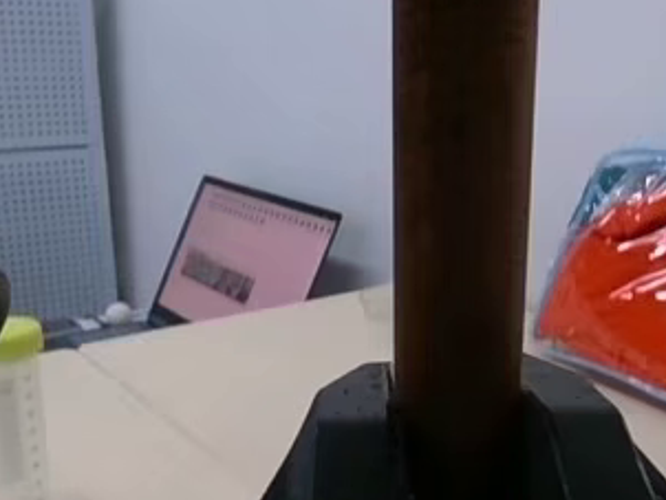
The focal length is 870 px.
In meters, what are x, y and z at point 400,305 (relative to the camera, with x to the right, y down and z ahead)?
(0.006, 0.005, 0.080)

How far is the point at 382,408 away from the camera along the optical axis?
8.1 centimetres

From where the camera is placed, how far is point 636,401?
623 mm

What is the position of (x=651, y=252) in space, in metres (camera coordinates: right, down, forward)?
(0.242, 0.002, 0.655)

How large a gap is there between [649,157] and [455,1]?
672 millimetres

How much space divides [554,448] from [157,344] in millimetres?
679

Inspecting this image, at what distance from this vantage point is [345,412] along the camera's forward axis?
0.080 m

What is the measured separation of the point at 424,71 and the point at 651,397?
61.8 centimetres

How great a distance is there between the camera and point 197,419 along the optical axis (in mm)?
581

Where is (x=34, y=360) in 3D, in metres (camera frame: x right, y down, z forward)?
(-0.135, 0.050, 0.394)

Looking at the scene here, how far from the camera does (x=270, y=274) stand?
1097mm

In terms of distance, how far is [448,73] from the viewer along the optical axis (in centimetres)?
7.3

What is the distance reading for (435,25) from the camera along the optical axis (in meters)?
0.072

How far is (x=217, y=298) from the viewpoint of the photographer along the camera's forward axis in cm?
115.9

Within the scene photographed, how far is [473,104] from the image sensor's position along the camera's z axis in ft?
0.239

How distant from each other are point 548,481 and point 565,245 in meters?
0.678
